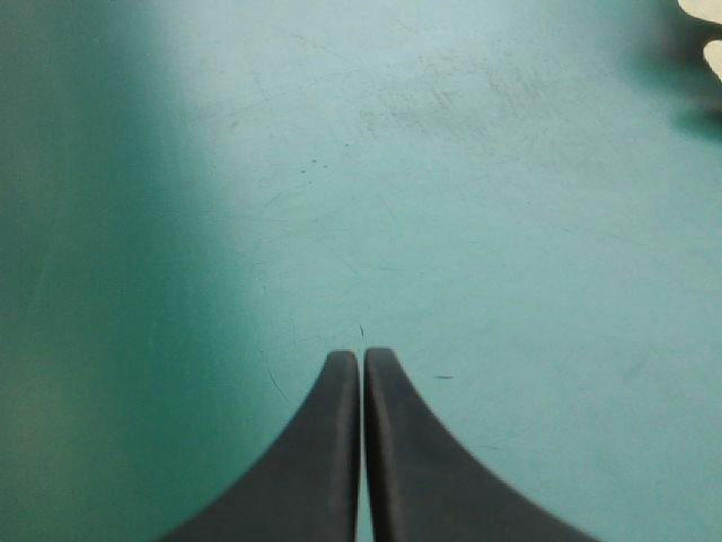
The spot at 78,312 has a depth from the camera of 303 mm.
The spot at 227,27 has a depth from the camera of 499 mm.
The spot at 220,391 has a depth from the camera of 274 mm.
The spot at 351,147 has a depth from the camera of 397 mm.
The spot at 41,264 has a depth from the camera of 323 mm.
